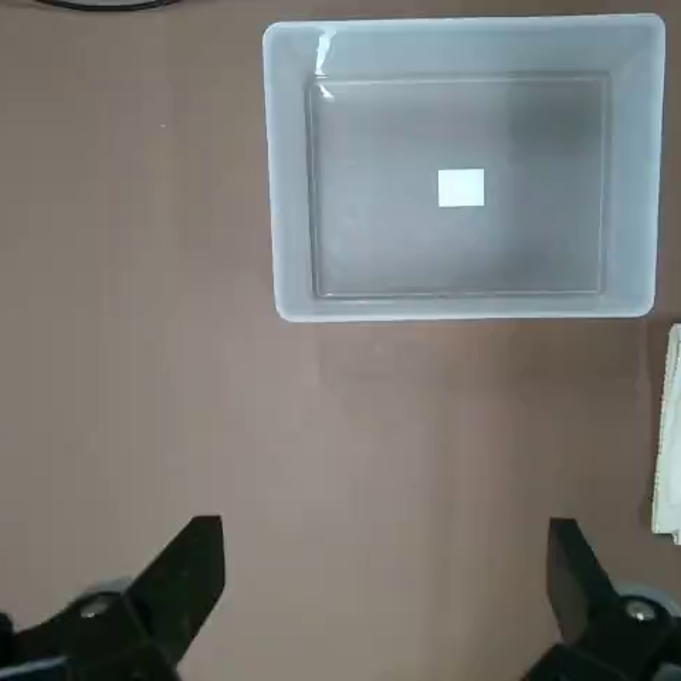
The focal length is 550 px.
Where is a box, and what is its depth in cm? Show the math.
Position in the image: (290, 170)
Opposite edges: (269, 171), (660, 165)
Apparent span = √((660 − 269)² + (171 − 165)²) = 391 px
True span ≈ 32.5 cm
Depth = focal length × true span ÷ apparent span = 550 × 32.5 ÷ 391 = 45.7 cm
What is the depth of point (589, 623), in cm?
10.3
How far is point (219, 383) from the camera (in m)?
0.584
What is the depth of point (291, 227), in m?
0.499
